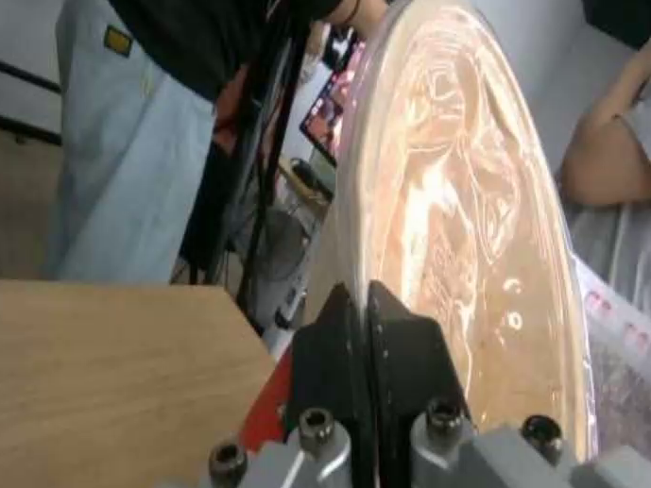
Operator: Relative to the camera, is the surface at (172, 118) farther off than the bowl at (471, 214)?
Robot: Yes.
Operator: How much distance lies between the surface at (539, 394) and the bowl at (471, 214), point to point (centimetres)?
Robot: 7.6 cm.
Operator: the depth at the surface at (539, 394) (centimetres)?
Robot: 22.6 cm.
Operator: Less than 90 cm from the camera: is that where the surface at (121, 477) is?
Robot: Yes.
